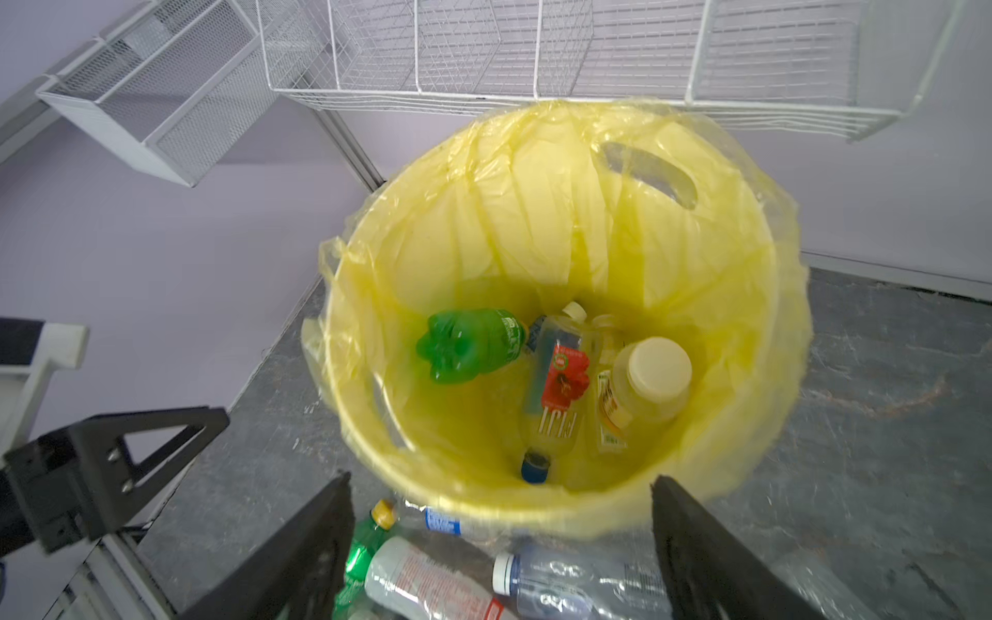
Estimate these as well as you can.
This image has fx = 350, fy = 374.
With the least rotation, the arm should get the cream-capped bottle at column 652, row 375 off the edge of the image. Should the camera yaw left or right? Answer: Left.
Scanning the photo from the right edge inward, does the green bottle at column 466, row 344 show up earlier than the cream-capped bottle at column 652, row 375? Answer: No.
